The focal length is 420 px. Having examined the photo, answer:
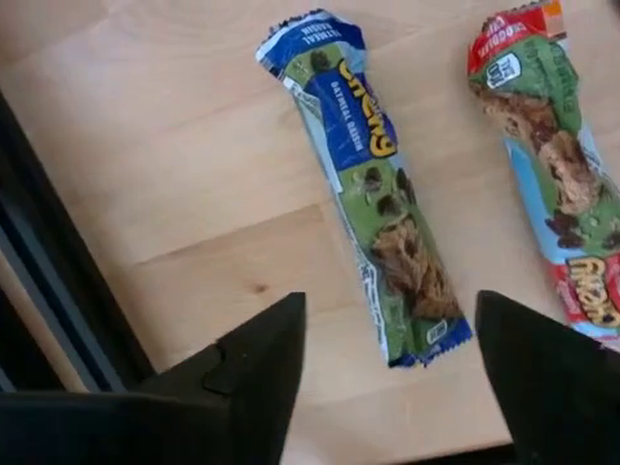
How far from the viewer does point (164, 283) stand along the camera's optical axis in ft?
0.645

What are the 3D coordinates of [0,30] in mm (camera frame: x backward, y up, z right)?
(-173, 80, -122)

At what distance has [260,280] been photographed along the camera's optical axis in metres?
0.188

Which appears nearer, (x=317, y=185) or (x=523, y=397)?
(x=523, y=397)

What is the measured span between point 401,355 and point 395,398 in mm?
48

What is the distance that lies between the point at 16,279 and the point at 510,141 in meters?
0.217

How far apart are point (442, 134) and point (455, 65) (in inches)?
0.99

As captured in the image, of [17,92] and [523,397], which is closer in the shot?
[523,397]

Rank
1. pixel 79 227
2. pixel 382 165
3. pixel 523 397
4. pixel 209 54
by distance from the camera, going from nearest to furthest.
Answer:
pixel 523 397 < pixel 382 165 < pixel 209 54 < pixel 79 227

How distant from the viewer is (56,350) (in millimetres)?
208

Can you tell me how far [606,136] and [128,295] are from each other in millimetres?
213

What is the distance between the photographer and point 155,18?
16.2cm

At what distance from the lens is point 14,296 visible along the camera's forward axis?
0.203 m

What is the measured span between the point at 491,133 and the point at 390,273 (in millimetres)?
65

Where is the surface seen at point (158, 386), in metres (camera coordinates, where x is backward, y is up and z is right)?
(-0.062, -0.022, -0.022)

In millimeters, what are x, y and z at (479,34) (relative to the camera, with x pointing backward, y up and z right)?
(-132, 64, 55)

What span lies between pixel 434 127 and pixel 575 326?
95mm

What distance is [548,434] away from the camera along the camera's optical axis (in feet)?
0.227

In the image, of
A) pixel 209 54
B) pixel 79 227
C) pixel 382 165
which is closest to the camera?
pixel 382 165

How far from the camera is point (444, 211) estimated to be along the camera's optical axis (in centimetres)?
16.5

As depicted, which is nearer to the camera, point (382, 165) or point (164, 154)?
point (382, 165)

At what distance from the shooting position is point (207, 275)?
19.1 cm

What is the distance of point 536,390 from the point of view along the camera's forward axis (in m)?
0.073
